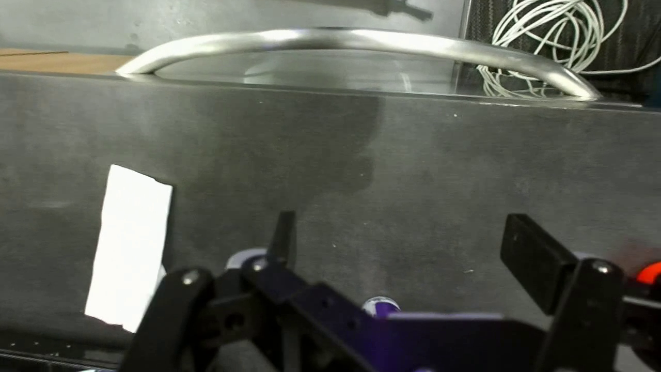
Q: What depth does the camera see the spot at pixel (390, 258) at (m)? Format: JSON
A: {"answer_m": 0.420}
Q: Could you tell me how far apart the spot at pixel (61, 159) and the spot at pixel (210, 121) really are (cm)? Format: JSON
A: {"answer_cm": 16.4}
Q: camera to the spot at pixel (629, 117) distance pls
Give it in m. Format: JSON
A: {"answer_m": 0.357}
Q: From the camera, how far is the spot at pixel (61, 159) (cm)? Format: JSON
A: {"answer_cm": 38.7}
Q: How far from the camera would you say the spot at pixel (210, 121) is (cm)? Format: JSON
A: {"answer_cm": 36.7}
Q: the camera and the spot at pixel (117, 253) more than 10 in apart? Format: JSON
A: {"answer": true}
